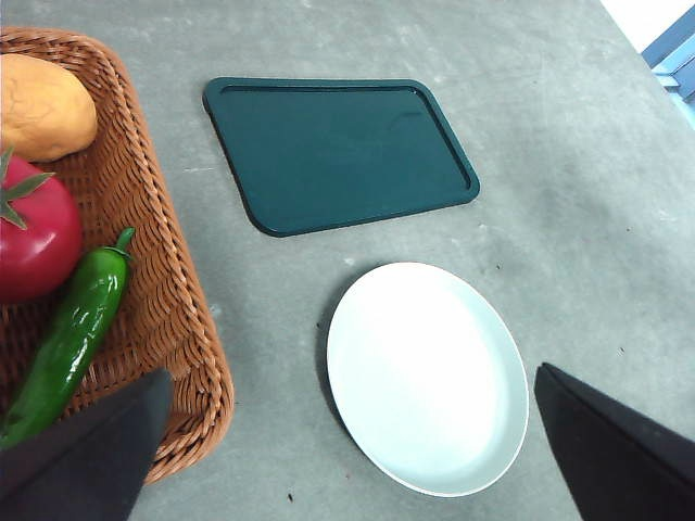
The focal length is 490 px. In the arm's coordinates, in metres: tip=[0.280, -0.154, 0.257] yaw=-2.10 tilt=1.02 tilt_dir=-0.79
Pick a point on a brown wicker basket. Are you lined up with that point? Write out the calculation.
Brown wicker basket: pixel (163, 328)
Where the gripper would land if lowered vertically: (209, 513)
Gap right in the image: about -0.051 m
Gap up in the image: about 0.093 m
Image right, in the arm's axes = (cos(yaw), sin(yaw)) = (cos(-2.10), sin(-2.10)) = (-0.505, -0.863)
Image up, in the arm's axes = (-sin(yaw), cos(yaw)) = (0.863, -0.505)
Move = gap right * image right + gap up * image up = -0.051 * (-0.505, -0.863) + 0.093 * (0.863, -0.505) = (0.106, -0.003) m
New position = tip + move = (0.280, -0.154) + (0.106, -0.003) = (0.386, -0.157) m
Length of the move = sqrt(0.106^2 + (-0.003)^2) = 0.106 m
Lined up (within 0.02 m)? 0.106 >= 0.02, so no
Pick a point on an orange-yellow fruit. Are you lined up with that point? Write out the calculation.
Orange-yellow fruit: pixel (49, 111)
Where the gripper would land if lowered vertically: (209, 513)
Gap right in the image: about -0.143 m
Gap up in the image: about 0.200 m
Image right, in the arm's axes = (cos(yaw), sin(yaw)) = (cos(-2.10), sin(-2.10)) = (-0.505, -0.863)
Image up, in the arm's axes = (-sin(yaw), cos(yaw)) = (0.863, -0.505)
Move = gap right * image right + gap up * image up = -0.143 * (-0.505, -0.863) + 0.200 * (0.863, -0.505) = (0.245, 0.022) m
New position = tip + move = (0.280, -0.154) + (0.245, 0.022) = (0.525, -0.132) m
Length of the move = sqrt(0.245^2 + 0.022^2) = 0.246 m
Lined up (within 0.02 m)? 0.246 >= 0.02, so no
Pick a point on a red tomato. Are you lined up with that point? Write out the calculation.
Red tomato: pixel (39, 255)
Where the gripper would land if lowered vertically: (209, 513)
Gap right in the image: about -0.119 m
Gap up in the image: about 0.106 m
Image right, in the arm's axes = (cos(yaw), sin(yaw)) = (cos(-2.10), sin(-2.10)) = (-0.505, -0.863)
Image up, in the arm's axes = (-sin(yaw), cos(yaw)) = (0.863, -0.505)
Move = gap right * image right + gap up * image up = -0.119 * (-0.505, -0.863) + 0.106 * (0.863, -0.505) = (0.152, 0.049) m
New position = tip + move = (0.280, -0.154) + (0.152, 0.049) = (0.432, -0.105) m
Length of the move = sqrt(0.152^2 + 0.049^2) = 0.160 m
Lined up (within 0.02 m)? 0.160 >= 0.02, so no
